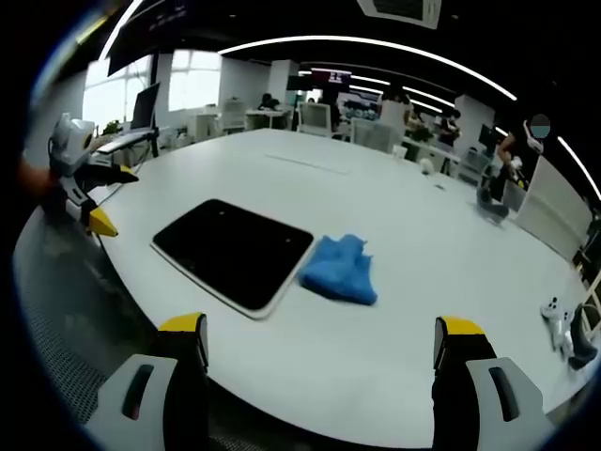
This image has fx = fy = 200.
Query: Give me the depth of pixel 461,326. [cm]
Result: 7.2cm
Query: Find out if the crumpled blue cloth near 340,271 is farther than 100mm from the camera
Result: yes
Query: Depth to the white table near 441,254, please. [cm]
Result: 32.1cm
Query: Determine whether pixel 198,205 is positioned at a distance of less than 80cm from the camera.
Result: yes
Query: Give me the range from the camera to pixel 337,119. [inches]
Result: 87.6in
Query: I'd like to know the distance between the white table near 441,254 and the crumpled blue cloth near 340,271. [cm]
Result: 23.7cm
